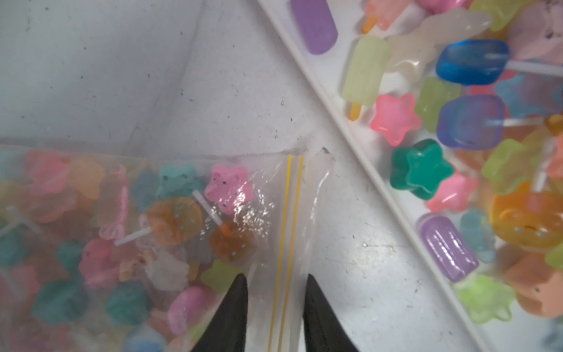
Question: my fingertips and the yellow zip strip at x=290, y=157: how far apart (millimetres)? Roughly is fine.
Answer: 59 mm.

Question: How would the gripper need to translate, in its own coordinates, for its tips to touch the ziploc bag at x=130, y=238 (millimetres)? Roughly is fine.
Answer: 71 mm to the left, then 19 mm up, then 9 mm forward.

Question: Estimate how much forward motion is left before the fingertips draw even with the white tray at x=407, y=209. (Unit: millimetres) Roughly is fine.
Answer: 15 mm.

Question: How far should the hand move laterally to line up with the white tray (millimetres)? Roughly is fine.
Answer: 62 mm to the right.

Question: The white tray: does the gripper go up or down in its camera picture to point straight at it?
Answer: Up.

